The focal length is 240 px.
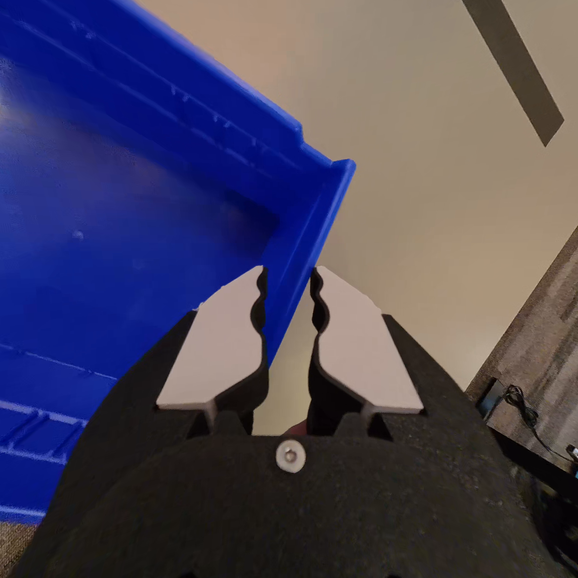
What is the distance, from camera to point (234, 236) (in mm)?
213

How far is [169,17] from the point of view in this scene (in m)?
0.189

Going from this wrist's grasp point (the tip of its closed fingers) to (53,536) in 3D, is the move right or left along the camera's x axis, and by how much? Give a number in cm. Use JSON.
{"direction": "left", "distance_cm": 4.1}

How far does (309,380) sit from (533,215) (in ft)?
1.298

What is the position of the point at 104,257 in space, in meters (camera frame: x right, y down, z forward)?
(-0.144, -0.025, 0.189)

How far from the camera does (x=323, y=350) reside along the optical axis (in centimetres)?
7.8

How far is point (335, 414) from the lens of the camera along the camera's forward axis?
7.3cm

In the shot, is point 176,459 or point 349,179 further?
point 349,179

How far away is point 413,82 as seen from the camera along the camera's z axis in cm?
24.8

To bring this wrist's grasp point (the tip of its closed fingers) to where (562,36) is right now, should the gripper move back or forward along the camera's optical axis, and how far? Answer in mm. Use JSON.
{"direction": "forward", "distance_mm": 153}

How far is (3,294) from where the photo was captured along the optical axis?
17.4 centimetres

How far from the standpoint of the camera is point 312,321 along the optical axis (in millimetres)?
109

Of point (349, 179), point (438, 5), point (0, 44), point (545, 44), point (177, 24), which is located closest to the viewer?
point (349, 179)

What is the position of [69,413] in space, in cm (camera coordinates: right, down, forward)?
(-14.2, 8.0, 15.7)

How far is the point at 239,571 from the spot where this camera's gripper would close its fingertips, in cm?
11.9

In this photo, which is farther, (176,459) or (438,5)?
(438,5)

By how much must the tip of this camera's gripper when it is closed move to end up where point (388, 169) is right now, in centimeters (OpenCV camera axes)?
(10.2, -11.2, 10.6)

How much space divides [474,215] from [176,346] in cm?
34.1

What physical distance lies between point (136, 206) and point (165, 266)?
5.1cm

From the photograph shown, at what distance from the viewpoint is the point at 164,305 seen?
0.665 feet

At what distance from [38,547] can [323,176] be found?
165 mm

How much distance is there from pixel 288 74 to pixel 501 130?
0.846 feet

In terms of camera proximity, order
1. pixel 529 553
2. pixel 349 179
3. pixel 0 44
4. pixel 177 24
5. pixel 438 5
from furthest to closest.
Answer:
1. pixel 438 5
2. pixel 177 24
3. pixel 0 44
4. pixel 349 179
5. pixel 529 553

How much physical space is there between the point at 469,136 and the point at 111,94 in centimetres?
33.9

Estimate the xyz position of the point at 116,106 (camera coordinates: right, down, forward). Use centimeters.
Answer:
(-11.5, -12.3, 16.3)

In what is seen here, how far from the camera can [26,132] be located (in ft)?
0.562

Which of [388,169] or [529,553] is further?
[388,169]
